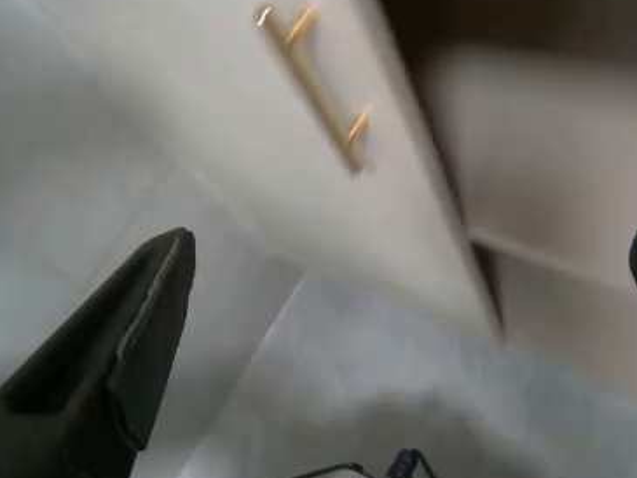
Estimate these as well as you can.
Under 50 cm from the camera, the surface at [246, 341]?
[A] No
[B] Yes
A

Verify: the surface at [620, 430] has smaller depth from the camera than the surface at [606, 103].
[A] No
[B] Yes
A

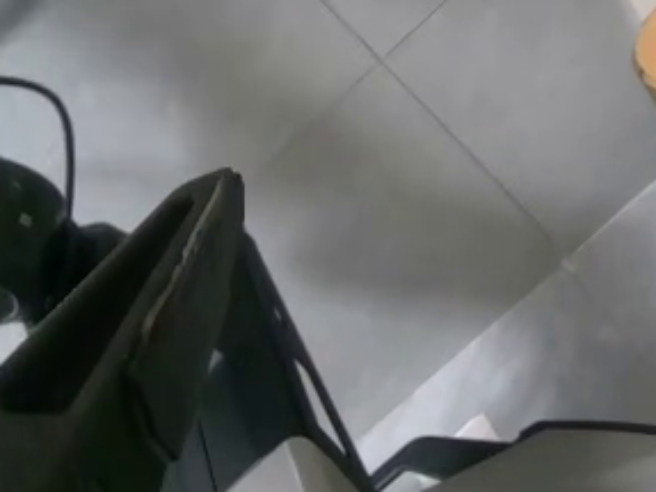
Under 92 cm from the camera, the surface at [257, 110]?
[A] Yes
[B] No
A

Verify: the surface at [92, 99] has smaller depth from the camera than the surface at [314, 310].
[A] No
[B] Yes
B

